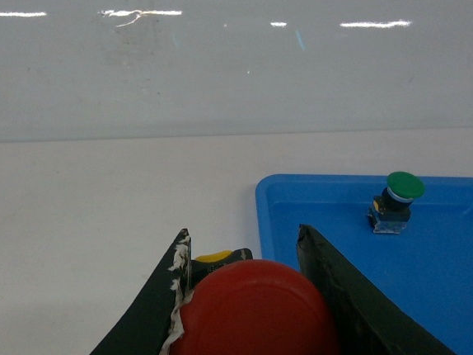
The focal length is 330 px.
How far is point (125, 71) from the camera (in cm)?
49.7
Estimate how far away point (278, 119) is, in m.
0.556
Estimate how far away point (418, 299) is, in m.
0.339
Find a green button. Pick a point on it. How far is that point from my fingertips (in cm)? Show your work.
Where the fingertips would meet: pixel (245, 240), depth ≈ 10.0 cm
Green button: pixel (402, 183), depth ≈ 35.5 cm
Forward = object depth − fingertip depth = 35.5 − 10.0 = 25.5 cm
Right of the fingertips ≈ 19.1 cm
Down from the fingertips ≈ -0.3 cm
Straight-line distance = √(forward² + right² + down²) = √(25.5² + 19.1² + (-0.3)²) = 31.9 cm
